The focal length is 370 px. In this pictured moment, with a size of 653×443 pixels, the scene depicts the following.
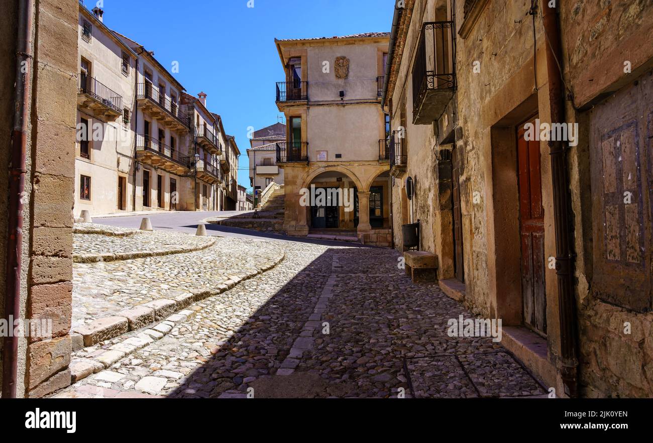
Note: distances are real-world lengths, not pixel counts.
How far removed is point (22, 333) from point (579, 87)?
417 cm

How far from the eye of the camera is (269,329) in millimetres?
4574

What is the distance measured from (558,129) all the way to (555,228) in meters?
0.69

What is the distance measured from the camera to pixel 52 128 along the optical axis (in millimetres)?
2865

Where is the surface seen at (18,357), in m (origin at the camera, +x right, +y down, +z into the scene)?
(-2.16, 0.96, 2.63)

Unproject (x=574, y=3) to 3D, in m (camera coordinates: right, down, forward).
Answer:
(1.62, -1.43, 2.45)

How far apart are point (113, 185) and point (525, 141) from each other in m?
25.3

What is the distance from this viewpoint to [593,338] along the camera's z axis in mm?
2367

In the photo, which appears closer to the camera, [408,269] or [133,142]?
[408,269]

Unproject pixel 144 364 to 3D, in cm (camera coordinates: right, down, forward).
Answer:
(-165, 130, 340)

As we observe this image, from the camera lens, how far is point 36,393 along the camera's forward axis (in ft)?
8.90

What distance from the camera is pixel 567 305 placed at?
2.53 metres

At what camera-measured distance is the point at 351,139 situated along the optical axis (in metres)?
21.5

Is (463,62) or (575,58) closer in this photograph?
(575,58)

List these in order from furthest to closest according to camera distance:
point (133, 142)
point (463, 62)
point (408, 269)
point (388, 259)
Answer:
1. point (133, 142)
2. point (388, 259)
3. point (408, 269)
4. point (463, 62)

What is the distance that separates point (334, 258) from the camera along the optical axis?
461 inches

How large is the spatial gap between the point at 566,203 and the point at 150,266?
6.67 m

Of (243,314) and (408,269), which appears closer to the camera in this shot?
(243,314)

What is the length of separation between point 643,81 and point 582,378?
6.02 feet

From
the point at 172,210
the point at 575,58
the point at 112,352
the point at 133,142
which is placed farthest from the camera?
the point at 172,210

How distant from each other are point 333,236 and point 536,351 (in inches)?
664

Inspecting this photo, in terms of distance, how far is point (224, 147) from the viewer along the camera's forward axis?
46.9 m

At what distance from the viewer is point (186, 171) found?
108ft
